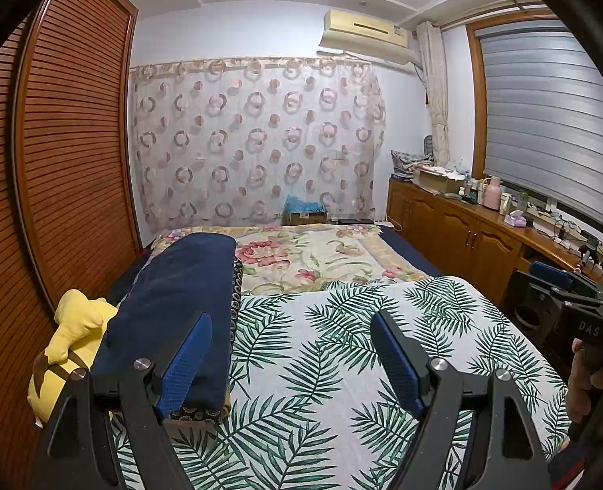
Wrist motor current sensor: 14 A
### If I'm looking through this camera, how far away is the wooden cabinet at (456, 230) in cm? No need to be exact. Answer in a sentence.
The wooden cabinet at (456, 230) sits 146 centimetres from the camera.

### Of point (394, 233) and the spot at (176, 294), which has the smaller depth? Answer in a sentence.
Weighing point (394, 233) against the spot at (176, 294) for camera distance, the nearer is the spot at (176, 294).

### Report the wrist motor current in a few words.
It reads 14 A.

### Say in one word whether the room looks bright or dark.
Bright

### Could you work out the distance between the floral blanket at (316, 258) and the wooden cabinet at (456, 230) in cm? No need to be exact. Answer in a sentence.
Going straight from the floral blanket at (316, 258) to the wooden cabinet at (456, 230) covers 106 centimetres.

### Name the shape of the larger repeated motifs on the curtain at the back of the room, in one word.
Rings

### Work out whether point (429, 149) or the floral blanket at (316, 258) is the more distant one. Answer in a sentence.
When point (429, 149) and the floral blanket at (316, 258) are compared by camera distance, the farther is point (429, 149).

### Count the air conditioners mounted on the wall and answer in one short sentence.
There is one air conditioner on the wall.

